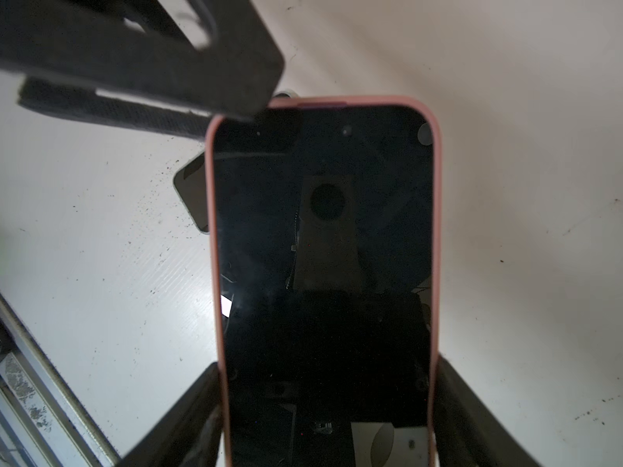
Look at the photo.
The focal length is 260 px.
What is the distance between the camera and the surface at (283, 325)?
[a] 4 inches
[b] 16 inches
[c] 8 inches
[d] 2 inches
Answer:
[a]
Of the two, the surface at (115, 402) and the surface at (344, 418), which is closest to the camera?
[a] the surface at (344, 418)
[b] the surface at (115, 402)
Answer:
[a]
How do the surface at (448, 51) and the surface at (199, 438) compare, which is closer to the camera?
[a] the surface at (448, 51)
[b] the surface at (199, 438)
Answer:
[b]
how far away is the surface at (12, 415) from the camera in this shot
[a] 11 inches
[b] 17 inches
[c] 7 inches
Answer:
[a]
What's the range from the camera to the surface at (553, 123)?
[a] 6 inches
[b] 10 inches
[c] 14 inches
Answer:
[b]
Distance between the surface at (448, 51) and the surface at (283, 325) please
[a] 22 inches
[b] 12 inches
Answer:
[b]
